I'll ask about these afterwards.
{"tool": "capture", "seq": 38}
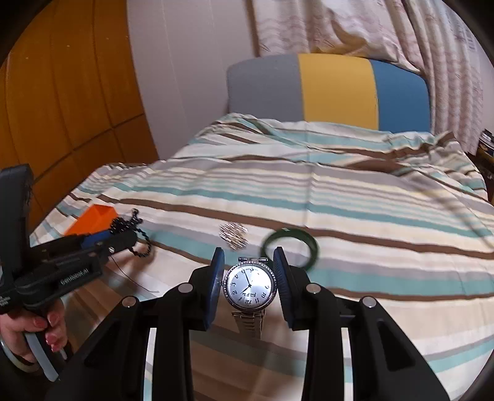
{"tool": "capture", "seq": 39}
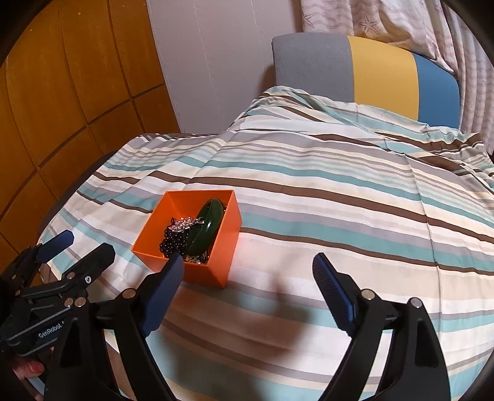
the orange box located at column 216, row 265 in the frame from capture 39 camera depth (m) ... 0.169
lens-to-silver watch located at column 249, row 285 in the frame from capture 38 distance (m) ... 0.099
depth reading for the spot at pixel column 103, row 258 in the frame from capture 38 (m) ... 0.123
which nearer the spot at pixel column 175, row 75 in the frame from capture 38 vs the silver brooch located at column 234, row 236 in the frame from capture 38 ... silver brooch located at column 234, row 236 in the frame from capture 38
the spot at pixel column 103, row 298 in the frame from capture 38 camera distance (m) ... 0.183
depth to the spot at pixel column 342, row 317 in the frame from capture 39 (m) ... 0.069
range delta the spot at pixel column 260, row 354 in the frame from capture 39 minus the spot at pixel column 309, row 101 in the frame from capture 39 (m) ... -0.571
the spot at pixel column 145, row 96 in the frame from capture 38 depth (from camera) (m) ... 1.269
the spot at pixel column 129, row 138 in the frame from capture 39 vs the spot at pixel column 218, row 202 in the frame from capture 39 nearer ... spot at pixel column 218, row 202 in the frame from capture 39
